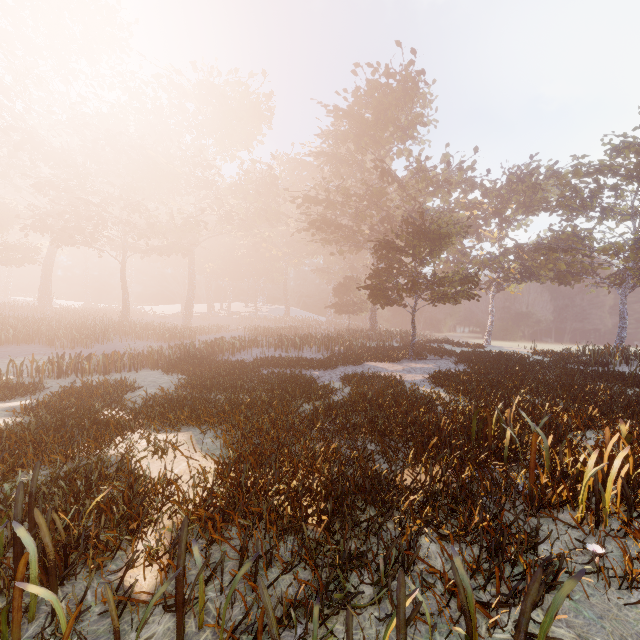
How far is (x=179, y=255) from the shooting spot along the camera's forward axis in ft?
192

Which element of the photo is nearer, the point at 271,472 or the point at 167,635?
the point at 167,635

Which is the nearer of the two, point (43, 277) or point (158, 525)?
point (158, 525)

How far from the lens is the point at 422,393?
11.0 metres

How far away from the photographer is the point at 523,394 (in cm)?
1026

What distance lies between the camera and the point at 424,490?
4906mm

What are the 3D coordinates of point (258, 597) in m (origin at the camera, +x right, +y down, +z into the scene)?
(-0.62, 2.80, 3.23)

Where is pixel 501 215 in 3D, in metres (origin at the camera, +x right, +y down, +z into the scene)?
(20.22, -11.64, 35.66)

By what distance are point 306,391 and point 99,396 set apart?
6.48 metres

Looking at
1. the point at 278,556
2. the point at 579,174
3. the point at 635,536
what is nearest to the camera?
the point at 278,556

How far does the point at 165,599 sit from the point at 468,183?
38.2 m

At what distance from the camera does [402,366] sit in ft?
57.4

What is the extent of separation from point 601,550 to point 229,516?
4437mm

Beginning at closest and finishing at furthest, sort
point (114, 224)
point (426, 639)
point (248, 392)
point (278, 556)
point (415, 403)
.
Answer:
point (426, 639) < point (278, 556) < point (415, 403) < point (248, 392) < point (114, 224)

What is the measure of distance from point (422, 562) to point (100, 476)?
5.20 metres

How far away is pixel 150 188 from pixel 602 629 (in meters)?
44.6

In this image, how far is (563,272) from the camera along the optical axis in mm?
30344

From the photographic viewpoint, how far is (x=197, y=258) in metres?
64.8

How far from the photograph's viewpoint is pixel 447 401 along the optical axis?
10.6 metres

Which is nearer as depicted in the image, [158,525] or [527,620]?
[527,620]

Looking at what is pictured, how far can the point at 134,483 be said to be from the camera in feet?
17.9

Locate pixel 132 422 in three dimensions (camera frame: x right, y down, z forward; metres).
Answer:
(-4.64, 2.54, 7.93)

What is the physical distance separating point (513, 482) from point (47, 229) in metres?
43.6
